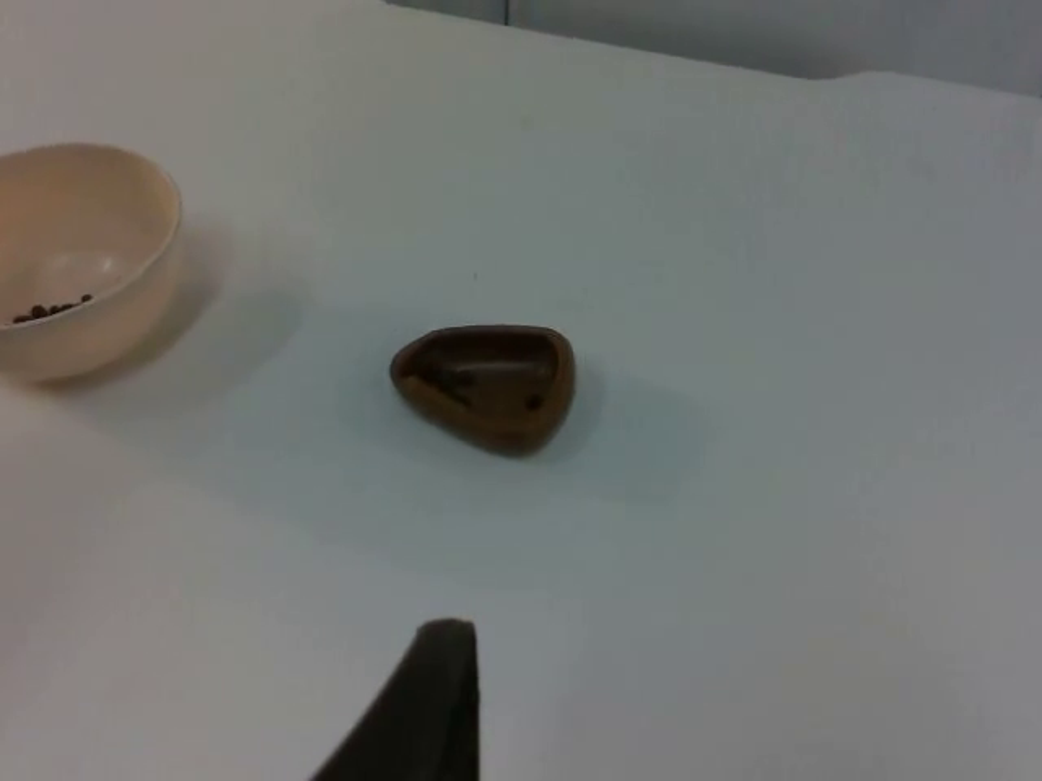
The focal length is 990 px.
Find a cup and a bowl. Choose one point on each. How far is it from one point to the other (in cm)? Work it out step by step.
Cup: at (485, 386), depth ≈ 51.1 cm
Bowl: at (74, 259), depth ≈ 57.3 cm
Gap in the image plane ≈ 24.9 cm
Depth gap = 57.3 - 51.1 = 6.2 cm
Straight-line distance = sqrt(gap in the image plane^2 + depth gap^2) = sqrt(24.9^2 + 6.2^2) = 25.7 cm
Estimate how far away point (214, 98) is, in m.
0.701
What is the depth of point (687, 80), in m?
0.704
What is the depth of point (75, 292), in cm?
56.7
